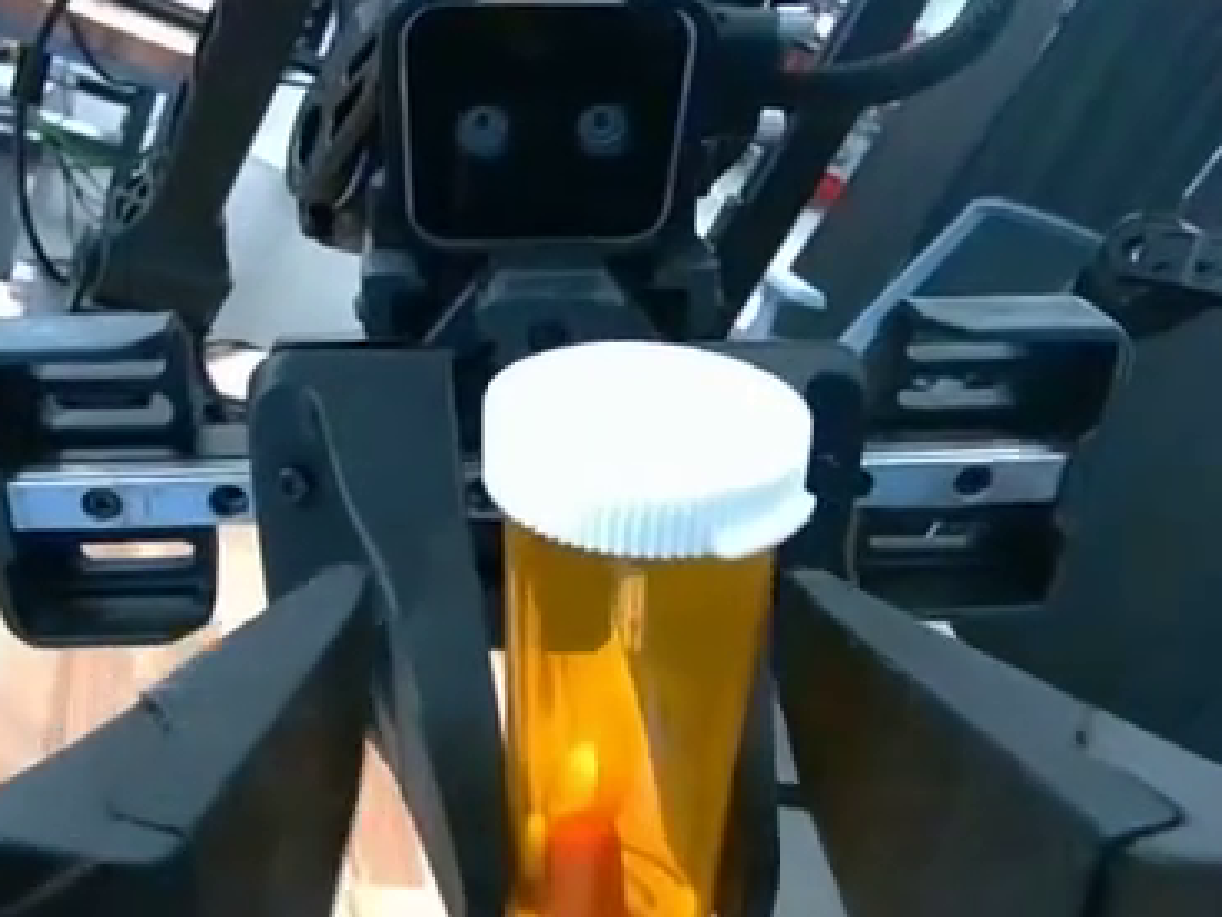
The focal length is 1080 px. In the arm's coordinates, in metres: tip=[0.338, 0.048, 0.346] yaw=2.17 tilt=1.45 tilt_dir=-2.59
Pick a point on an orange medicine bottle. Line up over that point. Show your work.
Orange medicine bottle: pixel (645, 440)
Going straight down, the gripper lands at: (458, 856)
Offset right in the picture ≈ -0.007 m, ignoring height (the point only appears right of the landing spot because of the viewpoint)
Offset up in the picture ≈ -0.005 m, ignoring height (the point only appears above the landing spot because of the viewpoint)
Picture right, in the arm's axes = (cos(yaw), sin(yaw)) = (cos(2.17), sin(2.17)) = (-0.564, 0.826)
Picture up, in the arm's axes = (-sin(yaw), cos(yaw)) = (-0.826, -0.564)
Move = offset right × picture right + offset up × picture up = -0.007 × (-0.564, 0.826) + (-0.005) × (-0.826, -0.564) = (0.008, -0.003) m
Target = tip + move = (0.338, 0.048) + (0.008, -0.003) = (0.346, 0.045) m
Distance to move = √(0.008² + (-0.003)²) = 0.009 m
Already lined up (within 0.02 m)? 0.009 < 0.02, so yes
